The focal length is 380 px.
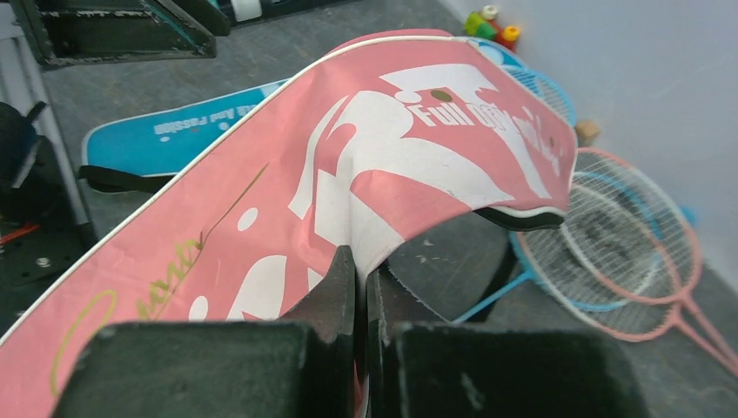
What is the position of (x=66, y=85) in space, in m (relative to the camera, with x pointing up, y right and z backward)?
(0.181, -0.436, -0.541)

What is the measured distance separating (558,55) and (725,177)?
304 millimetres

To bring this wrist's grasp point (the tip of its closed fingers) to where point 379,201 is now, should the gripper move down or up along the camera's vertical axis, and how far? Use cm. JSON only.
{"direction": "up", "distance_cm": 2.0}

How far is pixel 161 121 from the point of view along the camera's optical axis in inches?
20.43

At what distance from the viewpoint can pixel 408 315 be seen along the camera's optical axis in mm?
80

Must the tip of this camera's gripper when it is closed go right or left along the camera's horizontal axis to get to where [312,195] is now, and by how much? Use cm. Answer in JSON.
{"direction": "left", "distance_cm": 2.3}

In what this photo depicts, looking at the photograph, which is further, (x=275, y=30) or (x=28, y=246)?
(x=275, y=30)

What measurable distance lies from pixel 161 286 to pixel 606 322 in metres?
0.50

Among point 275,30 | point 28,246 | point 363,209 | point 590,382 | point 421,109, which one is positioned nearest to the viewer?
point 590,382

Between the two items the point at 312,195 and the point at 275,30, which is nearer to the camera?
the point at 312,195

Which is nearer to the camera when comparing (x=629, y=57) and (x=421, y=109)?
(x=421, y=109)

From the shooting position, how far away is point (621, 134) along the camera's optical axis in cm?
60.5

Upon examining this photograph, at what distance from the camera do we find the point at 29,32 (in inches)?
7.13

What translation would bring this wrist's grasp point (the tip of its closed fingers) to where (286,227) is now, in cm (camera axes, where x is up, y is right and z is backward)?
(0.8, -3.8, -3.5)

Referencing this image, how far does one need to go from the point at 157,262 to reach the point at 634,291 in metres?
0.54

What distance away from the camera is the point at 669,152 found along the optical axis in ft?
1.82

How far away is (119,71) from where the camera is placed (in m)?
0.56

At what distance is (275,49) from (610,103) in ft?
1.82

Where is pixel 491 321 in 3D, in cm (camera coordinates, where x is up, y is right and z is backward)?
(-13.5, 15.0, -45.4)

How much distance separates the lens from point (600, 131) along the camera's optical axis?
0.63 meters

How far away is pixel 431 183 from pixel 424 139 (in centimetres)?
2.3

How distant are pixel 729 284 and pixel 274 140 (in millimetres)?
668

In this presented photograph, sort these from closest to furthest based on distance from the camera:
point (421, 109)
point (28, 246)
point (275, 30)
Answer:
point (421, 109) < point (28, 246) < point (275, 30)

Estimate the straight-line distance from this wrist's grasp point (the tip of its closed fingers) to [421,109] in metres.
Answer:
0.07

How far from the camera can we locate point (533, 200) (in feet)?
0.51

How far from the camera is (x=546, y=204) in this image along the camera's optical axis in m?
0.17

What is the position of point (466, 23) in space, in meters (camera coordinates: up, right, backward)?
(0.358, 0.192, -0.719)
